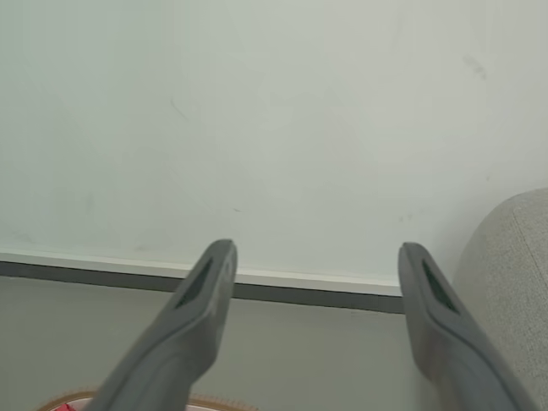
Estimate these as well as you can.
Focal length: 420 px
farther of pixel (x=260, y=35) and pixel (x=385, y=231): pixel (x=385, y=231)
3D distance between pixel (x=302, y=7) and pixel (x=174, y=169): 322 millimetres
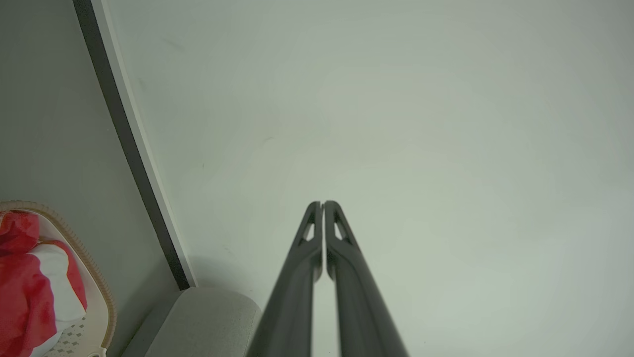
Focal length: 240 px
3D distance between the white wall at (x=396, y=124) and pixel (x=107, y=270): 771 millimetres
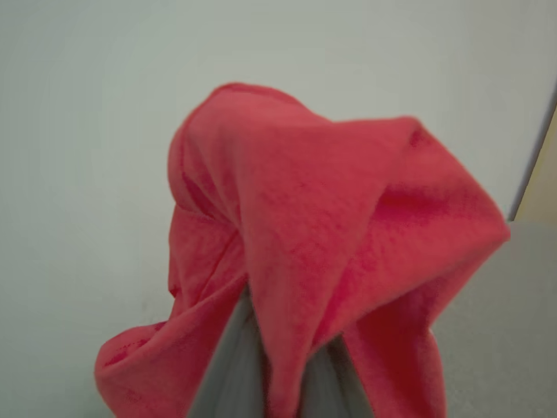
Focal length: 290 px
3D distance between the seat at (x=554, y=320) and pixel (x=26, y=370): 594 millimetres
